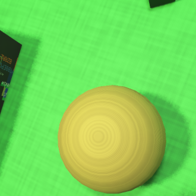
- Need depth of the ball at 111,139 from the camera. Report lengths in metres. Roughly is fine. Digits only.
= 0.15
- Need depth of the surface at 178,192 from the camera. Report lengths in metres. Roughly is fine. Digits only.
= 0.20
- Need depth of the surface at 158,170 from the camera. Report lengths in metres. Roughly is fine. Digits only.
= 0.21
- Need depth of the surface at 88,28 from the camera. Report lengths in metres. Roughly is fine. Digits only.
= 0.24
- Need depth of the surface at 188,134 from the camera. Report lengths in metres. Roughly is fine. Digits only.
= 0.21
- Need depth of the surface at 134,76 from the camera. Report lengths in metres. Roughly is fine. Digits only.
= 0.22
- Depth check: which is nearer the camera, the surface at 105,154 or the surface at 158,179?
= surface at 105,154
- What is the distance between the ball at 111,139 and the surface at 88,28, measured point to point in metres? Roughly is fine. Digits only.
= 0.12
